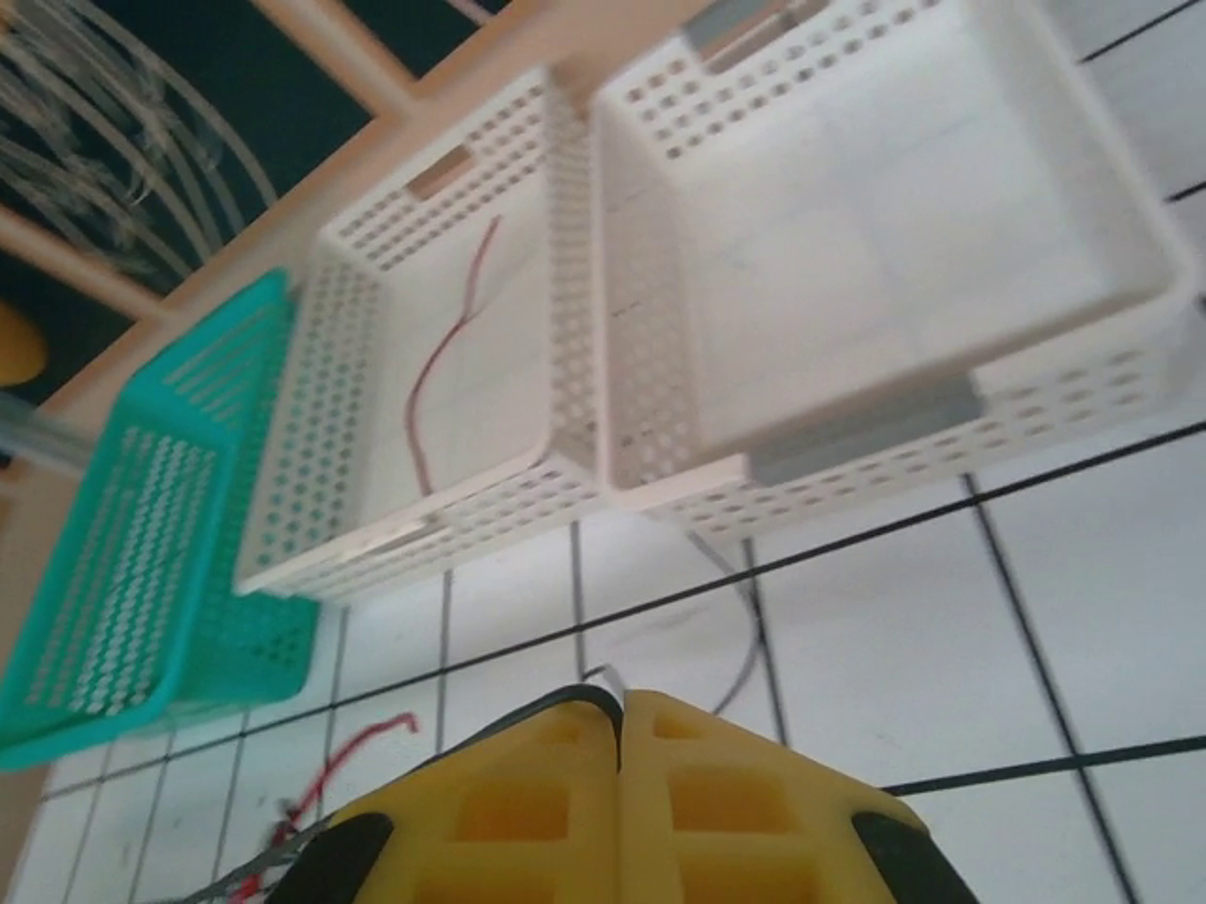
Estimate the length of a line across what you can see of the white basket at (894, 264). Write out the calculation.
Actual span ≈ 23.7 cm
Edge pixels: (598, 271), (1191, 260)
Apparent span = sqrt((1191 - 598)^2 + (271 - 260)^2) = 593 px
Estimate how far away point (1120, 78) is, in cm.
34.0
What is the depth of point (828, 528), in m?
0.330
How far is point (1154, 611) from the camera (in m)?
0.248
